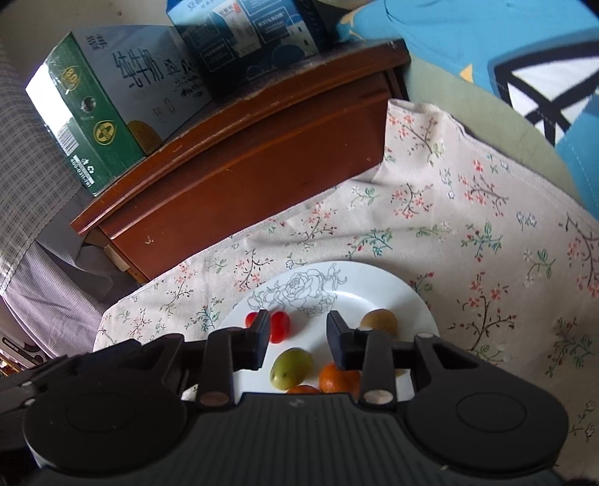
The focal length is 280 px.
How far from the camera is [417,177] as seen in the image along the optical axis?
11.79 inches

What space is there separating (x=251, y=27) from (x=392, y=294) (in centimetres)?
47.6

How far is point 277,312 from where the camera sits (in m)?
0.246

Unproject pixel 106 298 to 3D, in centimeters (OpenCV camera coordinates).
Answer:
(-43.7, 10.9, 53.2)

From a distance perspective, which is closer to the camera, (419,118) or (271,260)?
(419,118)

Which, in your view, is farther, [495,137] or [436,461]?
[495,137]

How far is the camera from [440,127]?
0.780ft

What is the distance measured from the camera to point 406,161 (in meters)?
0.295

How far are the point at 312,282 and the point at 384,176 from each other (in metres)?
0.169

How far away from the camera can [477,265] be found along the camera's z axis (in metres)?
0.206

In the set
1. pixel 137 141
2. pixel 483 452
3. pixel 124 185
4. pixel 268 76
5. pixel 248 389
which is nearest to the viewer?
pixel 483 452

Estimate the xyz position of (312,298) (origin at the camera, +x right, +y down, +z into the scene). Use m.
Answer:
(0.016, 0.044, 0.257)

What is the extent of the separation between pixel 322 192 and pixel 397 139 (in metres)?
0.121

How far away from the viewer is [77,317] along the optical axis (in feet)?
1.605

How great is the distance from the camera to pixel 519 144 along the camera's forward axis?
13.8cm

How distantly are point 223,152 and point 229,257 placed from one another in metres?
0.132

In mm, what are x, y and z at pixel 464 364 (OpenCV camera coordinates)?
(50, 33, 66)

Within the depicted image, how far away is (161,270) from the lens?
40.1cm

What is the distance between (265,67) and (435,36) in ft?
1.142

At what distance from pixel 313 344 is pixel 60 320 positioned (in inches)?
24.66

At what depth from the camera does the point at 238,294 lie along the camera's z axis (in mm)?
314

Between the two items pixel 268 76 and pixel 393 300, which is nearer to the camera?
pixel 393 300

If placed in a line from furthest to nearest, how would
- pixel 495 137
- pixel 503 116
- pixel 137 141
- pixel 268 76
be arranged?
1. pixel 268 76
2. pixel 137 141
3. pixel 495 137
4. pixel 503 116
